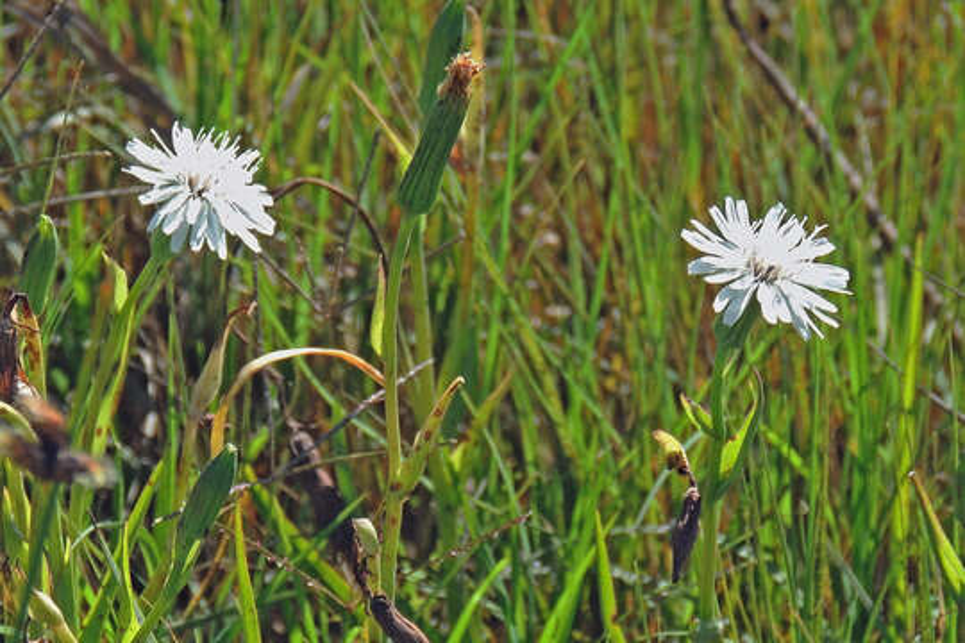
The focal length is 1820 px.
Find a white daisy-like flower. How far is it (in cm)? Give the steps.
Location: (767, 267)
Edge pixels: (690, 222), (837, 308)
Size in the image = √((837 − 690)² + (308 − 222)²) = 170 px
True size ≈ 3.3 cm
Distance from the camera = focal length × true size / size in the image = 1820 × 3.3 / 170 = 35.3 cm
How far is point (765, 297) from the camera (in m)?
0.343
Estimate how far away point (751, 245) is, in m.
0.354
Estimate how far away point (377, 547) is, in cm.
35.1
